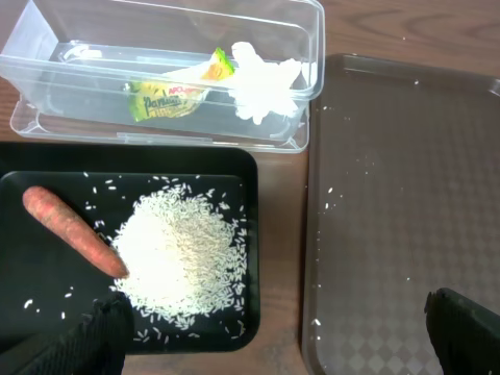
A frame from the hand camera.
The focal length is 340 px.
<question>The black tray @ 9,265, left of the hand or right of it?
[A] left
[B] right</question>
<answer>A</answer>
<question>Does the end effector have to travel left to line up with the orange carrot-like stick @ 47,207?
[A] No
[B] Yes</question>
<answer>B</answer>
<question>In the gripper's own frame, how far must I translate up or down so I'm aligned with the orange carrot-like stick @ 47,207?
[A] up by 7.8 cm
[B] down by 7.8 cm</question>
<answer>B</answer>
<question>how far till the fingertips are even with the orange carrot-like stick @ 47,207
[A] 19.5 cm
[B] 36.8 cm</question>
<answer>A</answer>
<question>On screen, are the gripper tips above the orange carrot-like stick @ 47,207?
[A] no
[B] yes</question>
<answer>A</answer>
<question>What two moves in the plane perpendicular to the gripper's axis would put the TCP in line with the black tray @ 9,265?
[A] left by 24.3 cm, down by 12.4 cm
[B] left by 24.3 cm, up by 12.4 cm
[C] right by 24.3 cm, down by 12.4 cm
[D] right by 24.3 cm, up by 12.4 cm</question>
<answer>A</answer>
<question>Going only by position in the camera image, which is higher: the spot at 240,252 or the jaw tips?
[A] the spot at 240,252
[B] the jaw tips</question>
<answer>A</answer>
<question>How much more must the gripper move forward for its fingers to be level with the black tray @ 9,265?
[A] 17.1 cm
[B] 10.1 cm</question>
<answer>A</answer>
